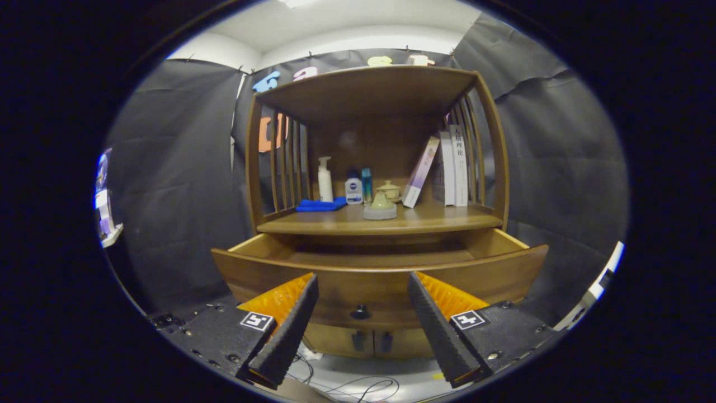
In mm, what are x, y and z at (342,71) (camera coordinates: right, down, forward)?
(-44, -326, 278)

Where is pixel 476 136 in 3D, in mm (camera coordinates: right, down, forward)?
(275, -187, 343)

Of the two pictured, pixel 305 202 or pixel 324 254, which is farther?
pixel 305 202

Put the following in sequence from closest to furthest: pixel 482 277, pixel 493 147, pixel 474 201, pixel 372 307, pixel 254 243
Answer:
pixel 482 277 → pixel 372 307 → pixel 493 147 → pixel 254 243 → pixel 474 201

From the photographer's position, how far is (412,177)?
0.540m

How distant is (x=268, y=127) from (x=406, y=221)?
111.2 cm

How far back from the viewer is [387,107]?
0.498 m

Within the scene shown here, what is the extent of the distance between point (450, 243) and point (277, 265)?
0.458 m

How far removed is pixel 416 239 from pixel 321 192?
0.355 meters

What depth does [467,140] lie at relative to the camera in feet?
1.301

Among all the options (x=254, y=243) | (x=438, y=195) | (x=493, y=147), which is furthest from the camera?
(x=438, y=195)

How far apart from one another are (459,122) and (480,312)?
54.2 centimetres

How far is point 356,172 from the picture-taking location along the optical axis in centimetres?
63.7

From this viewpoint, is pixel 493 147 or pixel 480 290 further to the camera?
pixel 493 147

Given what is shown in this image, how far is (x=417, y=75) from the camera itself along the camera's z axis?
0.948 feet

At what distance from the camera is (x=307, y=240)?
0.533m

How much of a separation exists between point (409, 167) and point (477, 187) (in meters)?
0.278

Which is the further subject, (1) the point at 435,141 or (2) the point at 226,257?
(1) the point at 435,141

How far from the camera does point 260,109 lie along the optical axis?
0.352 metres

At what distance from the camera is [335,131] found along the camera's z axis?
2.080ft

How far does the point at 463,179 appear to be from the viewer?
43.9 centimetres

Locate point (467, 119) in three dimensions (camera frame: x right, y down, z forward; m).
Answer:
(0.284, -0.263, 0.373)

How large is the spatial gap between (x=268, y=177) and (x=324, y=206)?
696mm
